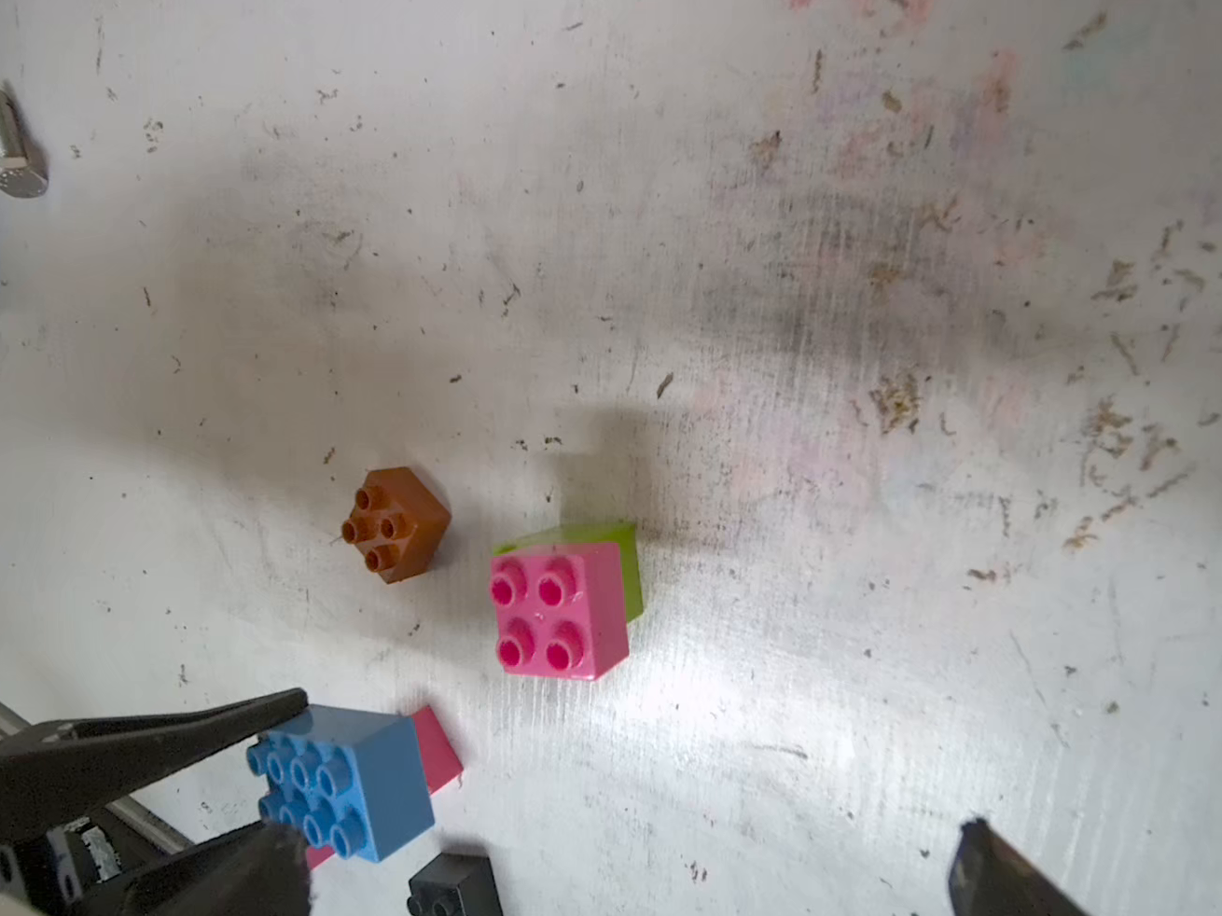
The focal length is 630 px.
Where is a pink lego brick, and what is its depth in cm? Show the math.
Location: (553, 588)
Edge pixels: (497, 618), (624, 607)
Span in pixels = √((624 − 497)² + (618 − 607)²) = 127 px
True span ≈ 3.5 cm
Distance = focal length × true span / span in pixels = 630 × 3.5 / 127 = 17.4 cm
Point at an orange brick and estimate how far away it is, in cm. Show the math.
Location: (398, 518)
Edge pixels: (360, 488), (428, 562)
Span in pixels = √((428 − 360)² + (562 − 488)²) = 100 px
True span ≈ 3.9 cm
Distance = focal length × true span / span in pixels = 630 × 3.9 / 100 = 24.6 cm
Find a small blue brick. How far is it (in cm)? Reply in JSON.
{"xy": [342, 767], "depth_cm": 18.9}
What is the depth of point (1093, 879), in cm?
16.9
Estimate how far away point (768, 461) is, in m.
0.194
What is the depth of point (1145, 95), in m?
0.143
